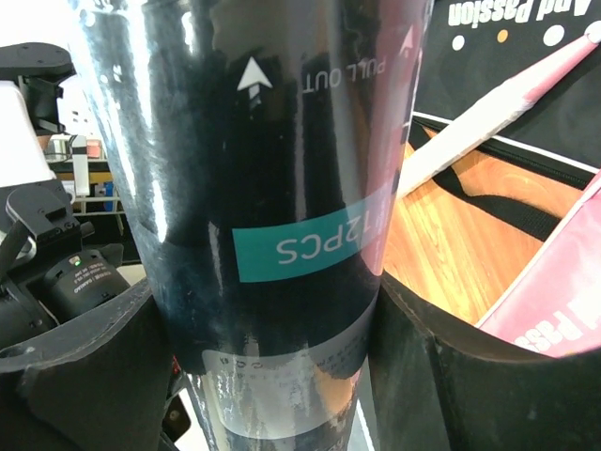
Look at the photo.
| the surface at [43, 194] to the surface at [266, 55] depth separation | 23.9 centimetres |
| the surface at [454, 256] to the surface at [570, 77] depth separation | 10.6 centimetres |
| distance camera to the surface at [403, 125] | 8.2 centimetres |
